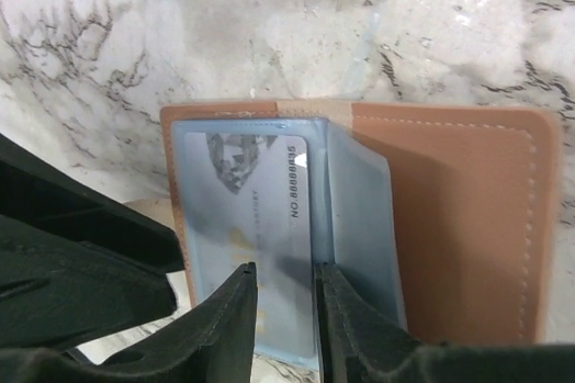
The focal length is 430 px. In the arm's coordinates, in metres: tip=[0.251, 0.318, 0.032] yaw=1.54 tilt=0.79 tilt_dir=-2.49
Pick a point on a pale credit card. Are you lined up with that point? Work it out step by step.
Pale credit card: pixel (244, 189)
Spot straight below the gripper: (300, 268)
Gap right in the picture ≈ -0.023 m
Gap up in the picture ≈ 0.027 m
Picture right, in the arm's axes = (cos(yaw), sin(yaw)) = (cos(1.54), sin(1.54)) = (0.031, 1.000)
Picture up, in the arm's axes = (-sin(yaw), cos(yaw)) = (-1.000, 0.031)
Move = gap right × picture right + gap up × picture up = -0.023 × (0.031, 1.000) + 0.027 × (-1.000, 0.031) = (-0.028, -0.022) m
New position = tip + move = (0.251, 0.318) + (-0.028, -0.022) = (0.223, 0.296) m
Distance to move = √((-0.028)² + (-0.022)²) = 0.036 m
Lined up (within 0.02 m)? 0.036 ≥ 0.02, so no
